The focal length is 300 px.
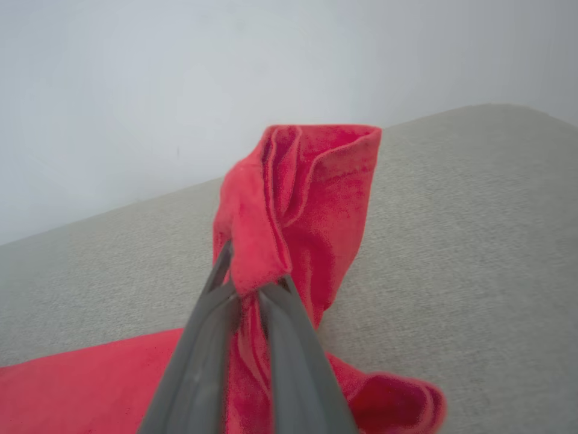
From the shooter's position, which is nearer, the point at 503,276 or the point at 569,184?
the point at 503,276

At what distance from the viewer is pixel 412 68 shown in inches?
18.95

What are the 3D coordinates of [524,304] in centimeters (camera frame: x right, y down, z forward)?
(13.0, 4.8, 16.8)

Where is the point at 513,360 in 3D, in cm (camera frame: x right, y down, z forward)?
(11.1, 7.1, 14.7)

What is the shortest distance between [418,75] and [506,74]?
14.2 cm

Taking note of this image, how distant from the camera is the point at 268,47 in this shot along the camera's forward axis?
0.444 m

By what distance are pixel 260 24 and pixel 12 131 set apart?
0.444m

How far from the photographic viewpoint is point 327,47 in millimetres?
453

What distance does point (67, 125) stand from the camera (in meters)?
0.464

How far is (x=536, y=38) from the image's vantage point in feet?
1.561

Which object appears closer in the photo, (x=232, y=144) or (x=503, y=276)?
(x=503, y=276)

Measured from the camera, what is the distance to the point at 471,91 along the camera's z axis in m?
0.509

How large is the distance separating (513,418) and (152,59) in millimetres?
534

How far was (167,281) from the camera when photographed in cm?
24.0

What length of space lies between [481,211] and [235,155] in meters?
0.392

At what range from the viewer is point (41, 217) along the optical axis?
21.50 inches

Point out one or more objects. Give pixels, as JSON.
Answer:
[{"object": "folded wad", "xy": [307, 199]}]

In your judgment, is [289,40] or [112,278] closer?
[112,278]
